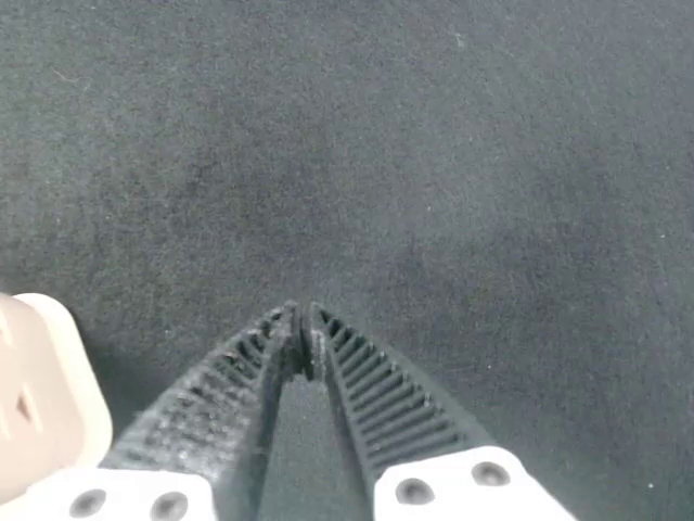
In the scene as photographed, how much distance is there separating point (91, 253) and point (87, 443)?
7.2 cm

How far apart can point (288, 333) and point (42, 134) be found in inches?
6.31

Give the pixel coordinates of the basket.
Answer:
[38,380]

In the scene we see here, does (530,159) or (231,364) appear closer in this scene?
(231,364)

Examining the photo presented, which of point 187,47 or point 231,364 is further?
point 187,47

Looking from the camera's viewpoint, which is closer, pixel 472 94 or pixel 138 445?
pixel 138 445

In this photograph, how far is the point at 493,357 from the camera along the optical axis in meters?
0.199

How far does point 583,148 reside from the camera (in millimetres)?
222

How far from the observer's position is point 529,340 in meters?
0.202

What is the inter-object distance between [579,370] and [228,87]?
0.190m

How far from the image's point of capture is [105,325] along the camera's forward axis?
0.190 metres

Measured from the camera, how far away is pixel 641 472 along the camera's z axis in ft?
0.631

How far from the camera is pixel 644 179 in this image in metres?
0.219

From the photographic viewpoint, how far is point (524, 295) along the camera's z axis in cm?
20.6

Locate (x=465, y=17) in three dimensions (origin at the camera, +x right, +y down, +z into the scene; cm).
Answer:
(5.9, -11.2, 23.4)

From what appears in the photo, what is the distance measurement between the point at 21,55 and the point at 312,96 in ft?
0.424

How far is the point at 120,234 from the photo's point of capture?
199 mm

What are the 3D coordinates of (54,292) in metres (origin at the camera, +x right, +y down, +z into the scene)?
(-0.110, 0.015, 0.191)
